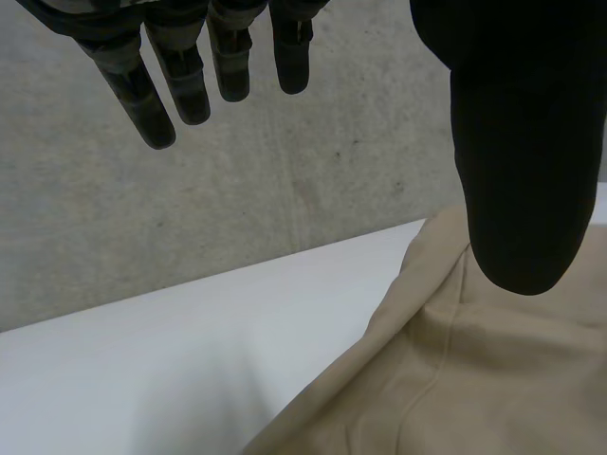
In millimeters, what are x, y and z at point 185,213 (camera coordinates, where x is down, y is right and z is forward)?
(-26, -184, 576)

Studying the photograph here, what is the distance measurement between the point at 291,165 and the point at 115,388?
40.7 cm

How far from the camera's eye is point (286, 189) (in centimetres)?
62.4

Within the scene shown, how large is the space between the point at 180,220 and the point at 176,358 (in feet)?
0.839

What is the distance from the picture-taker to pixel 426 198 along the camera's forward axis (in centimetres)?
72.1

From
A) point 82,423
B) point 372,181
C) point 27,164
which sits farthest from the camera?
point 372,181

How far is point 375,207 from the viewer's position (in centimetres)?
68.6

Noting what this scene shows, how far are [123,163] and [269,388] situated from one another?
1.293 feet

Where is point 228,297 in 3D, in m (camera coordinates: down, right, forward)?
(0.091, -0.105, 0.511)

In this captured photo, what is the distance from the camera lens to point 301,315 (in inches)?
16.88

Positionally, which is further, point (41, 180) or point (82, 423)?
point (41, 180)

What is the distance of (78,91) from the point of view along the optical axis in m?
0.499

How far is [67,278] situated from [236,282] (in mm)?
243

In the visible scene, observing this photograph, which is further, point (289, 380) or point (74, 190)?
point (74, 190)

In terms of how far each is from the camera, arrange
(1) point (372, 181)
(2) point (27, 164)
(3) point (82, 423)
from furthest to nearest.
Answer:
(1) point (372, 181)
(2) point (27, 164)
(3) point (82, 423)

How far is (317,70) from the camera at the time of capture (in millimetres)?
602

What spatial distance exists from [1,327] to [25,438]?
31.1cm

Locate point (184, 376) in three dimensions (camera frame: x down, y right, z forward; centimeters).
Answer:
(13.5, -11.0, 34.1)

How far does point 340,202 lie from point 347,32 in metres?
0.280

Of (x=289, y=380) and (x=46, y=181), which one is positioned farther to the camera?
(x=46, y=181)

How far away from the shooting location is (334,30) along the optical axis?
59.9 cm

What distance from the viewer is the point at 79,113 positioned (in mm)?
504

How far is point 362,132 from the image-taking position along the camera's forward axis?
650 mm
